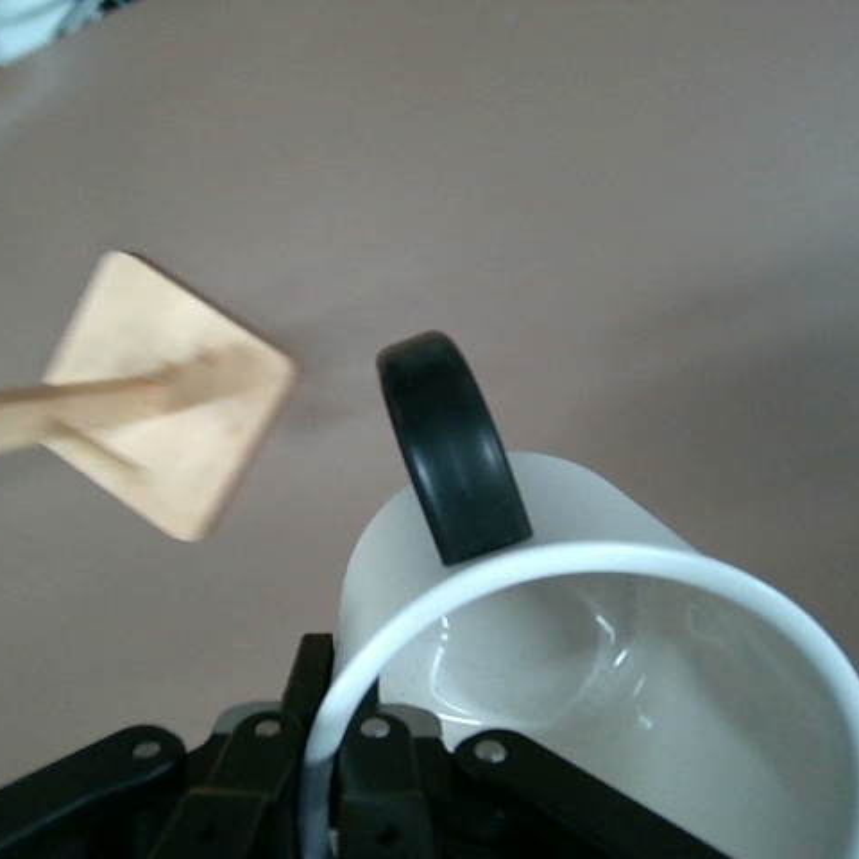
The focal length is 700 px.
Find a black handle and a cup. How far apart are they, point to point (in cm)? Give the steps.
Black handle: at (453, 451), depth ≈ 10.9 cm
Cup: at (568, 625), depth ≈ 19.2 cm
Difference across the image ≈ 6.4 cm
Depth difference = 19.2 − 10.9 = 8.3 cm
Total distance = √(difference across the image² + depth difference²) = √(6.4² + 8.3²) = 10.5 cm
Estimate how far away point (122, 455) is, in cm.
51.6
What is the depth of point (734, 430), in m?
0.43
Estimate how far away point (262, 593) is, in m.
0.52
